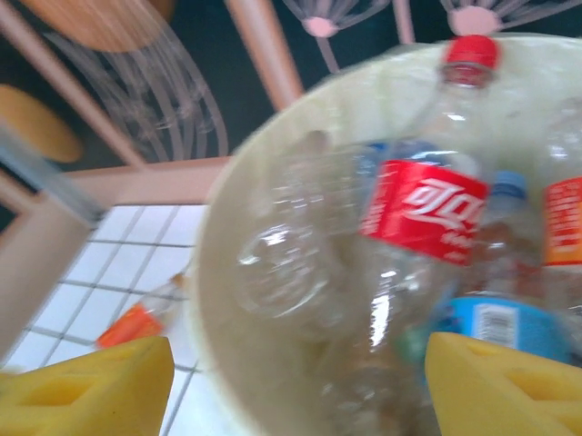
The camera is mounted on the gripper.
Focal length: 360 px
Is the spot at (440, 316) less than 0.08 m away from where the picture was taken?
No
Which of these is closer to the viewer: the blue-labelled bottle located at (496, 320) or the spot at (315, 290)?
blue-labelled bottle located at (496, 320)
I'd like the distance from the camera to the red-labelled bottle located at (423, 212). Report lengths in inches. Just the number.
7.2
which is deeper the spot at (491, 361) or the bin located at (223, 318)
bin located at (223, 318)
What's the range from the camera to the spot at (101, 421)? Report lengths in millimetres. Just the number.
62
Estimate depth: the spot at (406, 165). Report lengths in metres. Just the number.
0.191
